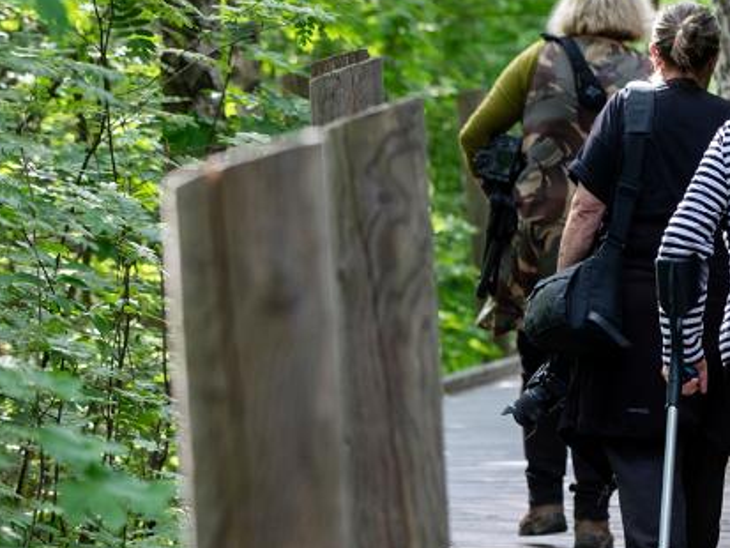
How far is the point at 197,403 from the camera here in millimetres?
5410

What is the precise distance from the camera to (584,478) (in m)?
17.2

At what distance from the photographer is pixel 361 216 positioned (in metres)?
6.75

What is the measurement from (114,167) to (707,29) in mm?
2059

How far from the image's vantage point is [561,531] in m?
18.6

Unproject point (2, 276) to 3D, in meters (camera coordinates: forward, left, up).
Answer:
(11.88, 1.08, -0.01)

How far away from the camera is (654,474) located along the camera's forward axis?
556 inches

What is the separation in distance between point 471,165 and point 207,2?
1.68 m

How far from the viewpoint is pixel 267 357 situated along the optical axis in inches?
211

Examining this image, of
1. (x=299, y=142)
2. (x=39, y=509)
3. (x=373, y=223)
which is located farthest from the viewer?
(x=39, y=509)

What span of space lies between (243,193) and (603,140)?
331 inches

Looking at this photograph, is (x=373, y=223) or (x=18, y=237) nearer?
(x=373, y=223)

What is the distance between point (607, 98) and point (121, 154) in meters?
2.02

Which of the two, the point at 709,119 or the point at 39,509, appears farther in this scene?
the point at 709,119

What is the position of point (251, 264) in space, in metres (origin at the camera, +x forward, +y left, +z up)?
(5.34, 0.15, 0.01)

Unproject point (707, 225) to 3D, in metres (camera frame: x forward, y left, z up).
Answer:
(11.79, -1.02, 0.14)

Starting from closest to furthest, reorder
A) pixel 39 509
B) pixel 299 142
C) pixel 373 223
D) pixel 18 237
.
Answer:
pixel 299 142 → pixel 373 223 → pixel 39 509 → pixel 18 237

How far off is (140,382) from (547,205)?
11.6 feet

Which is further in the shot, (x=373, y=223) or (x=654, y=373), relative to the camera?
(x=654, y=373)

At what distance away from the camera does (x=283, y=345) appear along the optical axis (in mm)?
5355

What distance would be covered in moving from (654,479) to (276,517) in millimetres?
8877

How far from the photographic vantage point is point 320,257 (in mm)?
5429

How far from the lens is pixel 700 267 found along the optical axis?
1200cm
